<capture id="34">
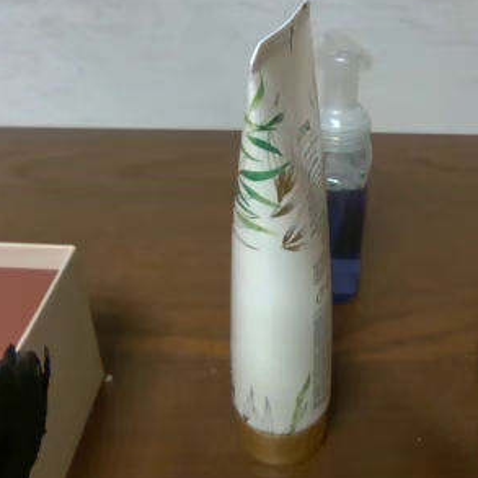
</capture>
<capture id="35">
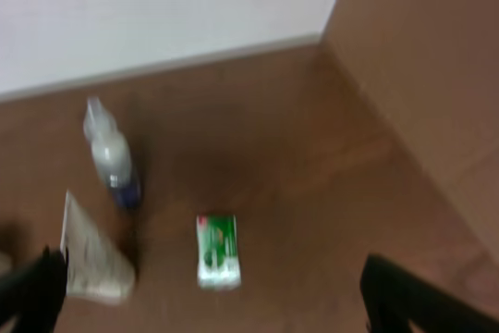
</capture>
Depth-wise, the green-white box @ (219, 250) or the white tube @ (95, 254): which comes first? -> the white tube
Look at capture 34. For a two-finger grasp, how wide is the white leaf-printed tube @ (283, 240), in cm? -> 3.8 centimeters
